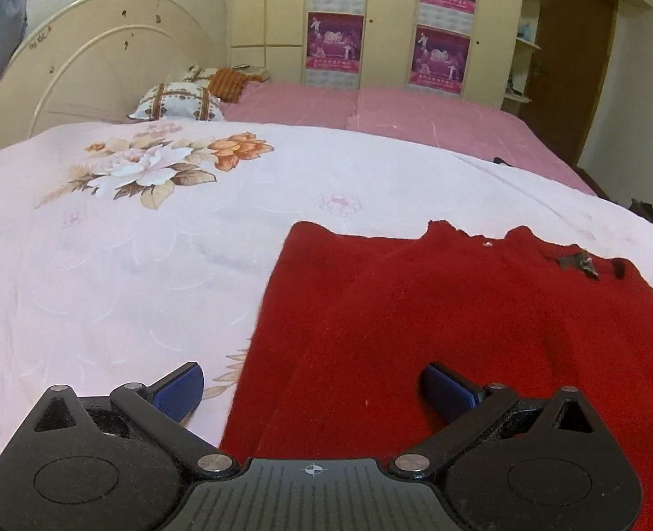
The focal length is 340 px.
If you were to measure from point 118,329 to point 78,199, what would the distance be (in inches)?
7.20

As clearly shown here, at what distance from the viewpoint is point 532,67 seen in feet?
6.963

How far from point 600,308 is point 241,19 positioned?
8.725 feet

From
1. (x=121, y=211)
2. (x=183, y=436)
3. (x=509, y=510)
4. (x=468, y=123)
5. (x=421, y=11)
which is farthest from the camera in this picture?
(x=421, y=11)

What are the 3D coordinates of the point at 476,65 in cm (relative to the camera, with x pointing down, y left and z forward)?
(-145.5, -109.0, 194.1)

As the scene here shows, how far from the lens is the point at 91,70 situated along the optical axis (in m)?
0.898

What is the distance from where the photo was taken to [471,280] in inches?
6.81

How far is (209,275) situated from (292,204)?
91 millimetres

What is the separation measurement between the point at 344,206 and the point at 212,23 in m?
2.276

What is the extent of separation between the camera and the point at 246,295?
0.184 m

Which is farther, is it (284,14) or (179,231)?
(284,14)

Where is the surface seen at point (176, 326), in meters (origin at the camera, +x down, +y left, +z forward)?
(0.032, 0.079, 0.163)

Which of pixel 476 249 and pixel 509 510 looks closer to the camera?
pixel 509 510

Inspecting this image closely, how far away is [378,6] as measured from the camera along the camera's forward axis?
1.772 m

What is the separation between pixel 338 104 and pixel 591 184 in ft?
8.966

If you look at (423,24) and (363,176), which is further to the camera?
(423,24)

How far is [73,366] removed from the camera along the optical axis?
13.4cm

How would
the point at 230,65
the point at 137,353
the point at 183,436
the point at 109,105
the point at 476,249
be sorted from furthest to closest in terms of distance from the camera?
the point at 230,65, the point at 109,105, the point at 476,249, the point at 137,353, the point at 183,436

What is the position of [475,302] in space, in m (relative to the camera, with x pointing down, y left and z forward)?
(0.019, -0.079, 0.165)

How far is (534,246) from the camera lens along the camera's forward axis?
0.738 feet

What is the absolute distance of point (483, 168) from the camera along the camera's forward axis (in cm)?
34.7

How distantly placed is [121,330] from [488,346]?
19.3 centimetres

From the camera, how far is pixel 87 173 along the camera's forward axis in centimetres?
28.7
